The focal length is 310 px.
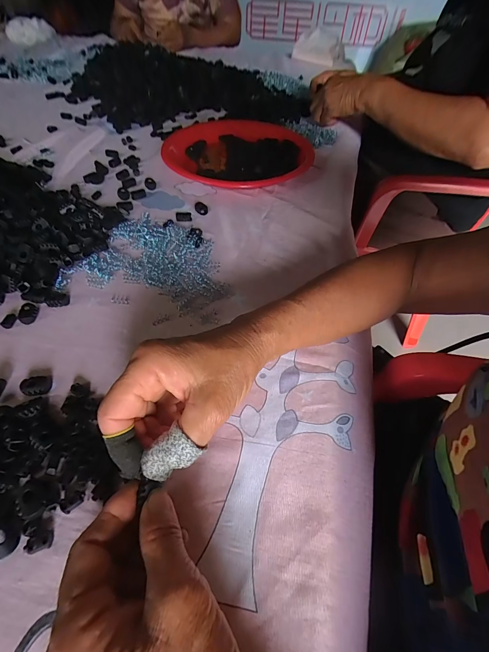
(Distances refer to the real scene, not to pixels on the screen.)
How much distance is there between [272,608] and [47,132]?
79.4cm

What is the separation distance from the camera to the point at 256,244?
0.413 metres

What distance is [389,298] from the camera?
30.0cm

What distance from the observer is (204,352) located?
8.19 inches

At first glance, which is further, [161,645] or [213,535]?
[213,535]

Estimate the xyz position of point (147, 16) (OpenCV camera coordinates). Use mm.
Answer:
(-326, -1036, 1033)

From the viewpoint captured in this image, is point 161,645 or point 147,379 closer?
point 161,645

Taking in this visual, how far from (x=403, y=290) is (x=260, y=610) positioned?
0.279m

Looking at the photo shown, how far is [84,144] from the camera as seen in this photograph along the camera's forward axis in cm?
56.9

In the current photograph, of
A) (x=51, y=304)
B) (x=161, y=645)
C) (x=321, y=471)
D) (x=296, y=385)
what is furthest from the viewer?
(x=51, y=304)

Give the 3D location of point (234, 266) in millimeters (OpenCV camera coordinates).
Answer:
(-12, -74, 385)

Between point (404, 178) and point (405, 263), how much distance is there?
0.349 m

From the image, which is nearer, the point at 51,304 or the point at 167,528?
the point at 167,528

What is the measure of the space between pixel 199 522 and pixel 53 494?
4.11 inches

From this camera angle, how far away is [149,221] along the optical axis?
0.427 meters

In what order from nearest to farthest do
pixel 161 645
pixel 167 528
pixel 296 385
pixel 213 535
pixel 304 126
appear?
pixel 161 645, pixel 167 528, pixel 213 535, pixel 296 385, pixel 304 126

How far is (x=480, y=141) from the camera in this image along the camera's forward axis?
48.3cm

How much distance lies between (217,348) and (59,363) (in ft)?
0.572

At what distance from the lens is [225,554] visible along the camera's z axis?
0.667 ft

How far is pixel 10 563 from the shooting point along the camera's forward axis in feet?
0.647

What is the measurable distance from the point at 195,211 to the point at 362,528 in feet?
1.369

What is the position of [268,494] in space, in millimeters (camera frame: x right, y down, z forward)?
(18, 124, 226)

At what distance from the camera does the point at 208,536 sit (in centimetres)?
21.0
